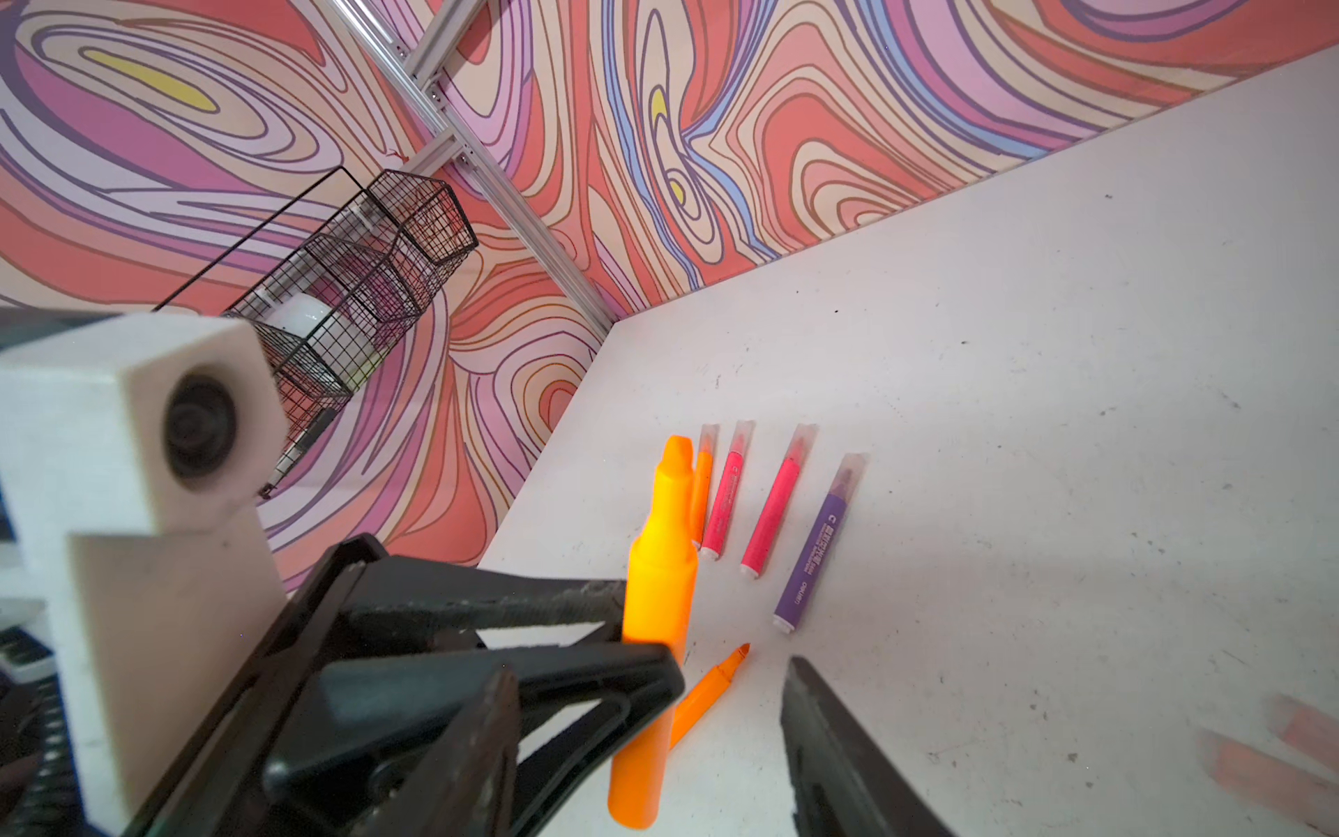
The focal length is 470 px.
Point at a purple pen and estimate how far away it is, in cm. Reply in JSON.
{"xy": [802, 582], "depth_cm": 32.9}
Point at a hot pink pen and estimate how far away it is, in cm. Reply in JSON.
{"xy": [774, 510], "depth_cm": 38.0}
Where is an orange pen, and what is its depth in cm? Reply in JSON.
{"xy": [662, 559], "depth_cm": 11.0}
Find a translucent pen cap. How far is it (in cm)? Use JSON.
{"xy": [853, 463], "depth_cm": 36.7}
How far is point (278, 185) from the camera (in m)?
0.570
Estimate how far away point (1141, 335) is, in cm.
30.3
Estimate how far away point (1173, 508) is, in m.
0.242
